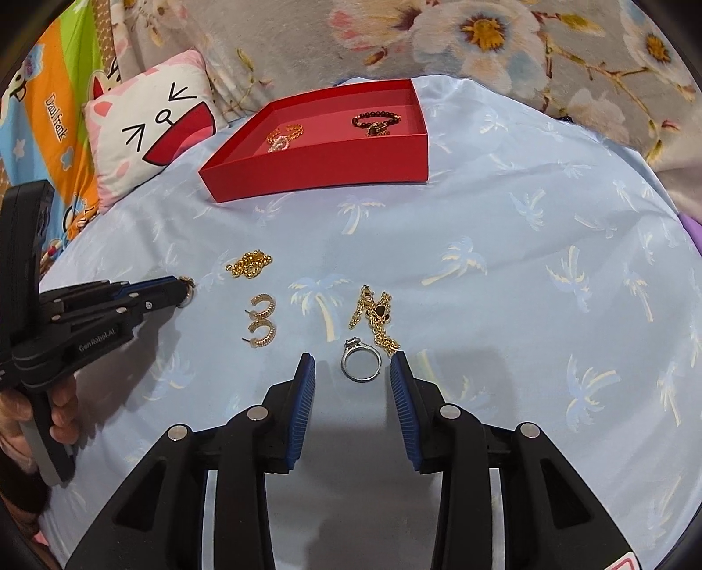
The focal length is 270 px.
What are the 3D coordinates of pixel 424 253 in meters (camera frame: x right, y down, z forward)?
(0.050, -0.028, 0.181)

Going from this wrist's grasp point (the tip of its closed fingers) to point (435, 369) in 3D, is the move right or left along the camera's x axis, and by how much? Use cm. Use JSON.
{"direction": "right", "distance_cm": 4.1}

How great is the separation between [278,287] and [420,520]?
160mm

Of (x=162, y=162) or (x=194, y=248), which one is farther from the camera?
(x=162, y=162)

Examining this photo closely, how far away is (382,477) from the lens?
0.326 ft

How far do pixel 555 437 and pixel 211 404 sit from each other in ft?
0.604

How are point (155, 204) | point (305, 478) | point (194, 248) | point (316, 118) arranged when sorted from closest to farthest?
point (305, 478) → point (194, 248) → point (155, 204) → point (316, 118)

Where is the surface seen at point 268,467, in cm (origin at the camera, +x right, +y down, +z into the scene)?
(-2.4, 4.9, 6.3)

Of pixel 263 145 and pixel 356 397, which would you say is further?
pixel 263 145

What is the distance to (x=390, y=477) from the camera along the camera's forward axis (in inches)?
3.89

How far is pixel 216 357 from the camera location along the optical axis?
149 millimetres

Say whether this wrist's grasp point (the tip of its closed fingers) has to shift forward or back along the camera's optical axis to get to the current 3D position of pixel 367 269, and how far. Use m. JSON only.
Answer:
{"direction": "forward", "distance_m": 0.050}

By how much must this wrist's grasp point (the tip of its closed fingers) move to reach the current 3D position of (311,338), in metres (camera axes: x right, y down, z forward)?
(-0.024, -0.012, 0.022)

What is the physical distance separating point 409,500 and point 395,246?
158 mm

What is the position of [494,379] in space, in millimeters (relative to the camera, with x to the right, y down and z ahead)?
(72, 43, 119)

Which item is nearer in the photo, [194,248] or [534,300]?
[534,300]

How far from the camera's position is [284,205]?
0.247m

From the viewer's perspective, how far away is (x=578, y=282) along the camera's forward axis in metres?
0.141

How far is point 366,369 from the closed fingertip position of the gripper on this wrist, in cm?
0.8

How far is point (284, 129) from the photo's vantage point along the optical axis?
0.380m

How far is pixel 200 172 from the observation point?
245mm

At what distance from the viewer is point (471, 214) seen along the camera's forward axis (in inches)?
7.90

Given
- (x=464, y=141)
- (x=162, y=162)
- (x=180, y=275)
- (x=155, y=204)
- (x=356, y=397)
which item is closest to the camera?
(x=356, y=397)

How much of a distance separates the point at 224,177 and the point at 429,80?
352 millimetres

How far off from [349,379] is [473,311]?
79 millimetres

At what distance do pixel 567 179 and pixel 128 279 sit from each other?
48.3 centimetres

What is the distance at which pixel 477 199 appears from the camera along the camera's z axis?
0.690 ft
